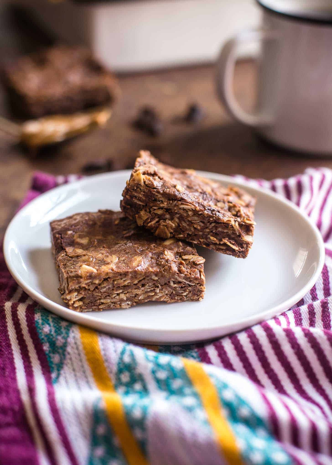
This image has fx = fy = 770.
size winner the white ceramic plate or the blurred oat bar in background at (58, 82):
the white ceramic plate
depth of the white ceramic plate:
39.3 cm
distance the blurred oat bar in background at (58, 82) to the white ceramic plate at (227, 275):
28.9 cm
